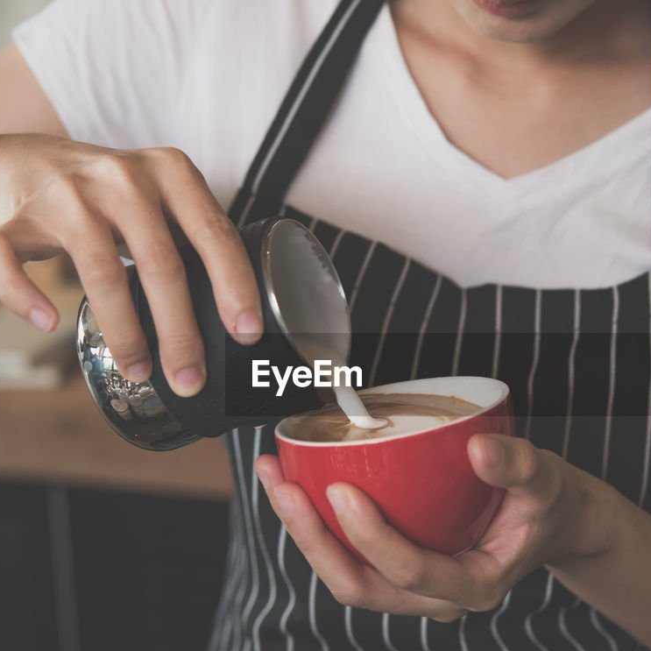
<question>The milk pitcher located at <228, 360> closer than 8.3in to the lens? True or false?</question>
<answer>false</answer>
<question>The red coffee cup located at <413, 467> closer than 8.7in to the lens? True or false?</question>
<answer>false</answer>
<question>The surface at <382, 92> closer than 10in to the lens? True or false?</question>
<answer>false</answer>
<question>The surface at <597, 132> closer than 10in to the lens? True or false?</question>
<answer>false</answer>
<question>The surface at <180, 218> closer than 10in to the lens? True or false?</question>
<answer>false</answer>
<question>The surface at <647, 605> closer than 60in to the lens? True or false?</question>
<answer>true</answer>
